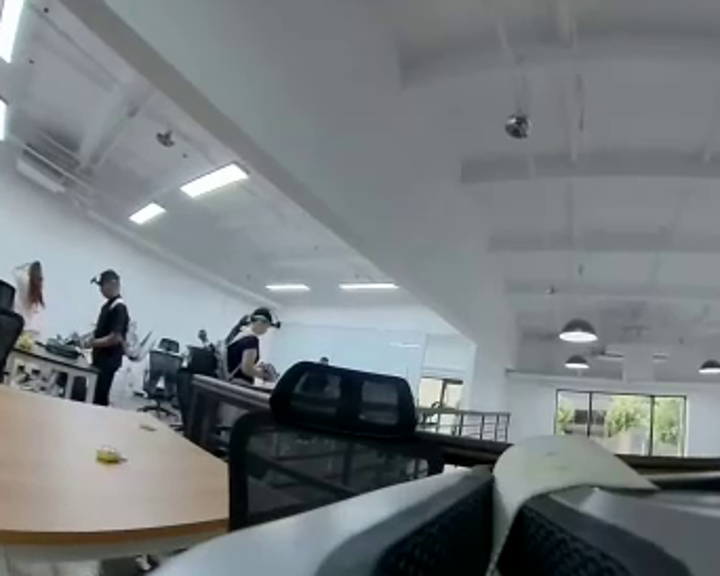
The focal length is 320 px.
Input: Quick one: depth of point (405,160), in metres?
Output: 2.705
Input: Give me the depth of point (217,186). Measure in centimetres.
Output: 354.5
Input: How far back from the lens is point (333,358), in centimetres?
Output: 562.3
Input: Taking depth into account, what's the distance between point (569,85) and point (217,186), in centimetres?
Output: 357.0
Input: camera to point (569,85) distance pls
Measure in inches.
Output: 79.8
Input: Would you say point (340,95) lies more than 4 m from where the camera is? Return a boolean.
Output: False
